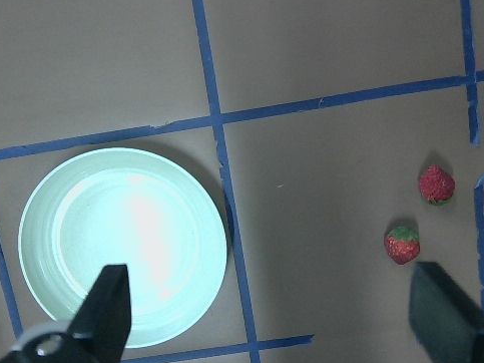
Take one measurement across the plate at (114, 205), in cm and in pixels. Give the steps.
Physical size ≈ 19.8 cm
Edge pixels: (25, 206), (221, 281)
Size in the image = sqrt((221 - 25)^2 + (281 - 206)^2) = 210 px
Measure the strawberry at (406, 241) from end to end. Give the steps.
Physical size ≈ 3.2 cm
Edge pixels: (386, 252), (418, 236)
Size in the image = sqrt((418 - 386)^2 + (252 - 236)^2) = 36 px
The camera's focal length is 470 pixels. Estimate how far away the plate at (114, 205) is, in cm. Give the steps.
Distance = focal length * physical size / size in the image = 470 * 19.8 / 210 = 44.3 cm
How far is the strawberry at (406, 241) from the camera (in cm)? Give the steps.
Distance = focal length * physical size / size in the image = 470 * 3.2 / 36 = 41.8 cm
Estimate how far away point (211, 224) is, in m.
0.443
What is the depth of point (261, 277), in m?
0.472
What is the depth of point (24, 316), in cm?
48.5
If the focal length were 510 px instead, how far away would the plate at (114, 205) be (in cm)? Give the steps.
Distance = focal length * physical size / size in the image = 510 * 19.8 / 210 = 48.1 cm
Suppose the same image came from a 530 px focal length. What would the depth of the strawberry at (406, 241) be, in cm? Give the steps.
Distance = focal length * physical size / size in the image = 530 * 3.2 / 36 = 47.1 cm
